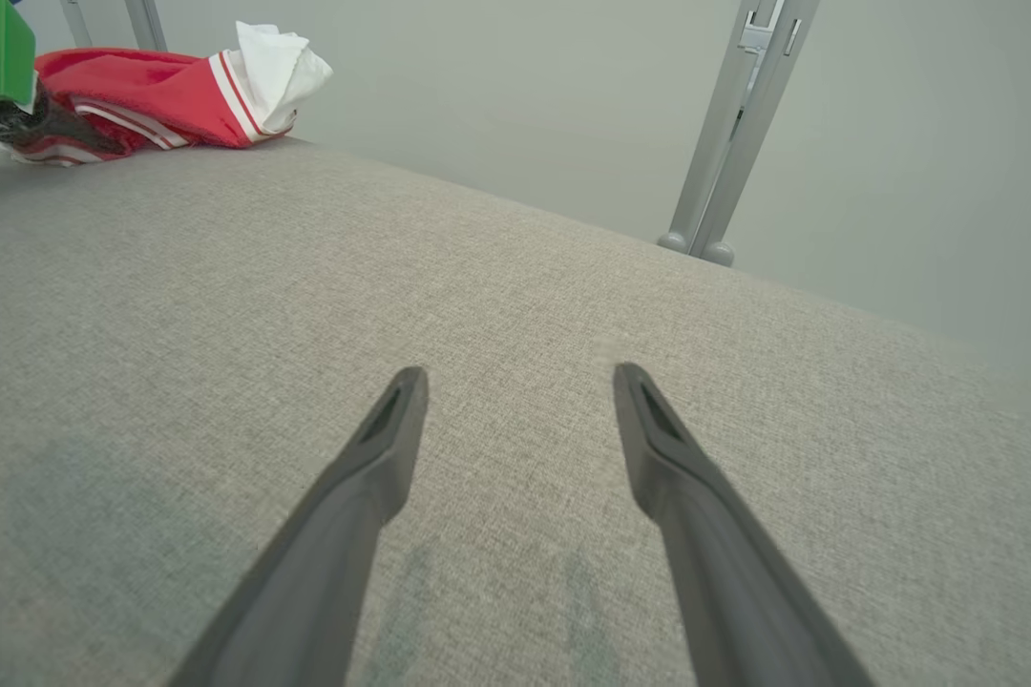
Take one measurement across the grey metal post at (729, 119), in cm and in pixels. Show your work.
Real size ~ 6.5 cm
Edge pixels: (707, 112), (766, 132)
Size in the image = sqrt((766 - 707)**2 + (132 - 112)**2) = 62 px
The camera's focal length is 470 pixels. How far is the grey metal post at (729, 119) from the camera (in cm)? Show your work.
Distance = focal length * real size / size in the image = 470 * 6.5 / 62 = 49.3 cm
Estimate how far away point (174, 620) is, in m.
0.12
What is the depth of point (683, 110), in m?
0.50
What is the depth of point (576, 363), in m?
0.21
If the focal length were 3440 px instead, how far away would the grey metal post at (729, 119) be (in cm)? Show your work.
Distance = focal length * real size / size in the image = 3440 * 6.5 / 62 = 360.6 cm
